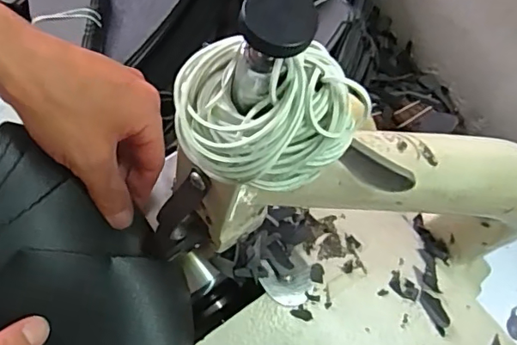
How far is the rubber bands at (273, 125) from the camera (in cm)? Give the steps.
Edges: (174, 107), (372, 107)
Physical size ≈ 7.2 cm
Size in pixels = 372 − 174 = 198 px
Focal length ≈ 510 px
Distance from the camera = focal length × physical size ÷ size in pixels = 510 × 7.2 ÷ 198 = 18.5 cm
